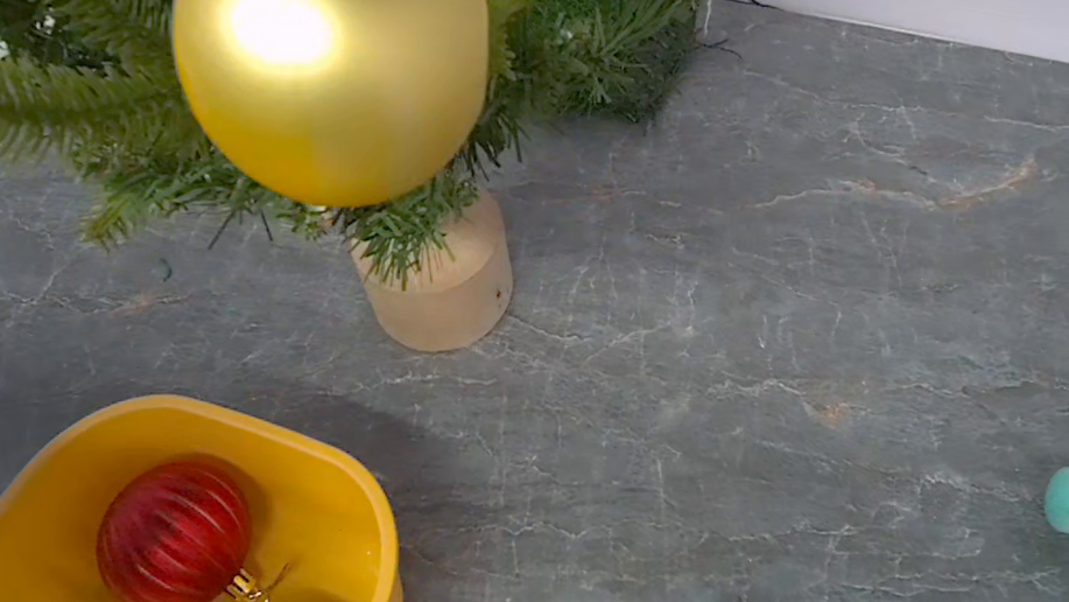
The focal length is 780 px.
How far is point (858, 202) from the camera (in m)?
0.470
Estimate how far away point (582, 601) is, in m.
0.338
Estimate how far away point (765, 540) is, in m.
0.351
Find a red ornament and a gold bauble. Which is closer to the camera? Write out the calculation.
Red ornament: at (173, 530), depth ~ 31.0 cm
Gold bauble: at (329, 20), depth ~ 13.1 cm
Depths: 13.1 < 31.0
Closer: gold bauble
